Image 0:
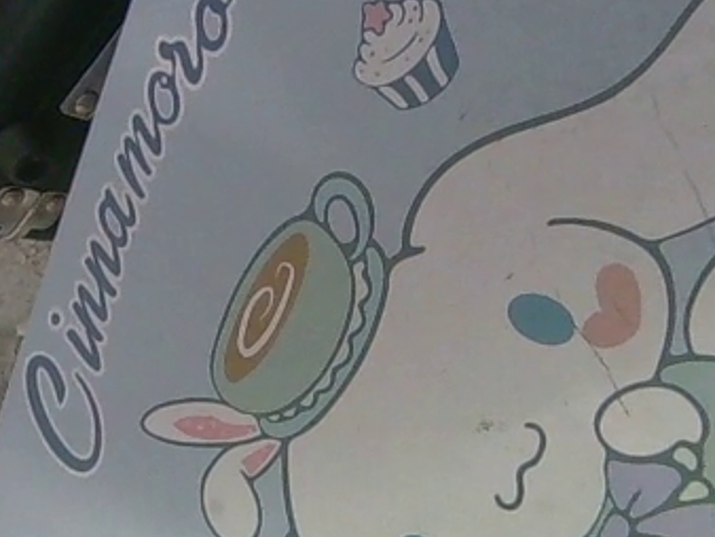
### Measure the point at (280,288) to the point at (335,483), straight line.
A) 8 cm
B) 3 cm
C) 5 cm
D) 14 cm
B) 3 cm

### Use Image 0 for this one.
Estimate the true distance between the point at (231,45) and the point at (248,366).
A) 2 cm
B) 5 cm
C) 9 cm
B) 5 cm

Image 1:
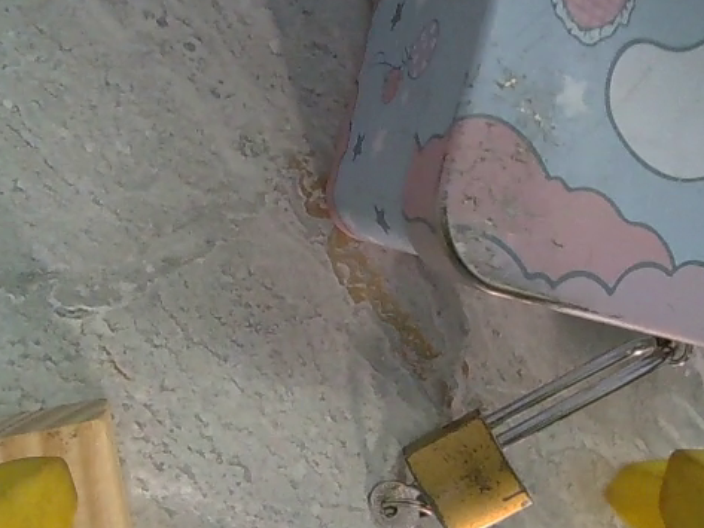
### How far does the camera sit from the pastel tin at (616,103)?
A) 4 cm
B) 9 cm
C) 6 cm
B) 9 cm

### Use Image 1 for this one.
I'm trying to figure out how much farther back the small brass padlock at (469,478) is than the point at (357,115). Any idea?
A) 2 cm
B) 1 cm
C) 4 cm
A) 2 cm

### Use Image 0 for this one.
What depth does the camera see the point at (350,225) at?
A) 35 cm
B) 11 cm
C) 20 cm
B) 11 cm

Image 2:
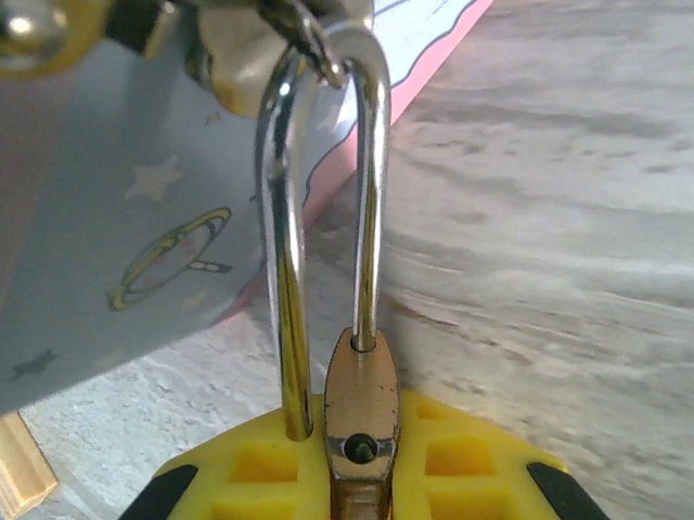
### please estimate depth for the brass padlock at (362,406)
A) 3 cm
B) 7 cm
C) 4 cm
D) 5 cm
B) 7 cm

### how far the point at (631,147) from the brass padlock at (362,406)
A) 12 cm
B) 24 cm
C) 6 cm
C) 6 cm

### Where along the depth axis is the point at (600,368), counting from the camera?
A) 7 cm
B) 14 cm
A) 7 cm

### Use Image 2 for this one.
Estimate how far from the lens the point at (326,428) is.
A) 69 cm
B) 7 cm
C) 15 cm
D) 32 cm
B) 7 cm

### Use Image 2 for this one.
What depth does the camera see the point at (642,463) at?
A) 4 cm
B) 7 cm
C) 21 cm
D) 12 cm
B) 7 cm

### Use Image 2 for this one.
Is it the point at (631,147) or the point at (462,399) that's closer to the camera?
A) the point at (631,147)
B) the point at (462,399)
A) the point at (631,147)

